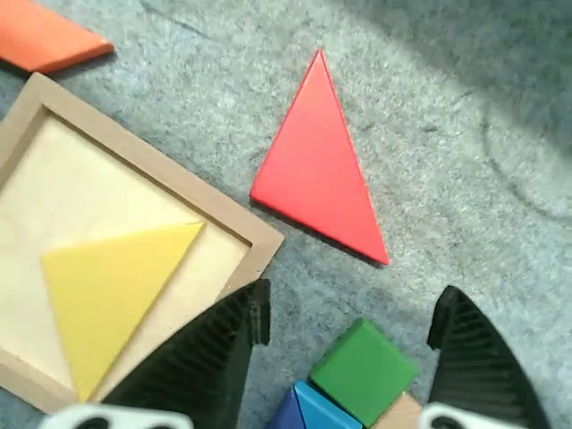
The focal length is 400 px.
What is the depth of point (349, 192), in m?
0.17
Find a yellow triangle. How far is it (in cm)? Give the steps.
Position in the image: (104, 283)
Edge pixels: (51, 252), (144, 313)
Size in pixels = √((144 − 51)² + (313 − 252)²) = 111 px
True size ≈ 4.6 cm
Depth = focal length × true size / size in pixels = 400 × 4.6 / 111 = 16.6 cm
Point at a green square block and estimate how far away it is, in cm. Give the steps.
Position in the image: (364, 371)
Edge pixels: (334, 344), (394, 400)
Size in pixels = √((394 − 334)² + (400 − 344)²) = 82 px
True size ≈ 3.5 cm
Depth = focal length × true size / size in pixels = 400 × 3.5 / 82 = 17.1 cm
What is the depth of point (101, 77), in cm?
17.2
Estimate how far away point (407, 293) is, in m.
0.19
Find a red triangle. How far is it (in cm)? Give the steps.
Position in the image: (308, 179)
Edge pixels: (250, 190), (355, 156)
Size in pixels = √((355 − 250)² + (190 − 156)²) = 110 px
True size ≈ 4.6 cm
Depth = focal length × true size / size in pixels = 400 × 4.6 / 110 = 16.7 cm
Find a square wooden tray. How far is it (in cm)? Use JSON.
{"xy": [82, 180], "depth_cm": 17.2}
